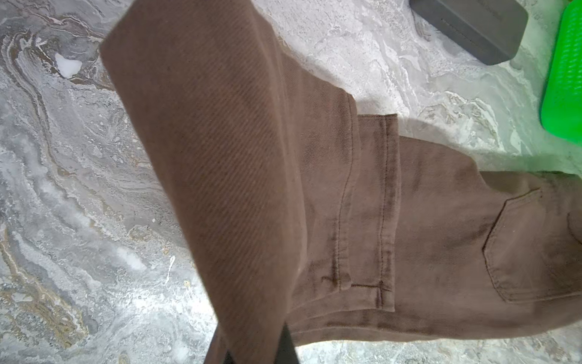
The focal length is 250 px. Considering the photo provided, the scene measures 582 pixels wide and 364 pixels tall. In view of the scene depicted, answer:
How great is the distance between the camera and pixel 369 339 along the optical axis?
338mm

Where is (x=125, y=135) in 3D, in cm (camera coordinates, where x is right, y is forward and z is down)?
(-16.1, 22.5, -4.2)

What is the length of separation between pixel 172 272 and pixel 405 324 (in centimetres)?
28.7

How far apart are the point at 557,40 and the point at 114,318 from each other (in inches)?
27.65

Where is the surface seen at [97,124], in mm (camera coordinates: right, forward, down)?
(-183, 214, -51)

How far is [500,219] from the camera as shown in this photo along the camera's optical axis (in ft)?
1.164

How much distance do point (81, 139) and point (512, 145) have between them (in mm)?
570

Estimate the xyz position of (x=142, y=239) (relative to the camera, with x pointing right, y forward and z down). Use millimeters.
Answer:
(-151, 240, 55)

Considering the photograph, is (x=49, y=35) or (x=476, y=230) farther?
(x=476, y=230)

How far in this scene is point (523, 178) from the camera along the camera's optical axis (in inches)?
15.35

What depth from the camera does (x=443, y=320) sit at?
0.355m

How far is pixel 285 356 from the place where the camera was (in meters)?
0.069

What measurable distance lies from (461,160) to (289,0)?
274 millimetres

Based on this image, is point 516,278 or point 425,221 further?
point 516,278

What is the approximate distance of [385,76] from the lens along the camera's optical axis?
331 millimetres

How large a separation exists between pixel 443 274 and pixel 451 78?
24.2 cm

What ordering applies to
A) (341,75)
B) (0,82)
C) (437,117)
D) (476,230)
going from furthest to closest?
(437,117) > (476,230) > (341,75) > (0,82)

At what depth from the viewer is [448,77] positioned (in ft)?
1.211

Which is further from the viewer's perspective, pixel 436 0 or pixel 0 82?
pixel 436 0

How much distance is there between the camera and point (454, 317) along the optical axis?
360mm

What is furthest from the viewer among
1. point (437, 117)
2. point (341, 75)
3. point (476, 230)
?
point (437, 117)

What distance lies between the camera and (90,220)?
8.67 inches

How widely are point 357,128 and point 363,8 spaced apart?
14.1 centimetres
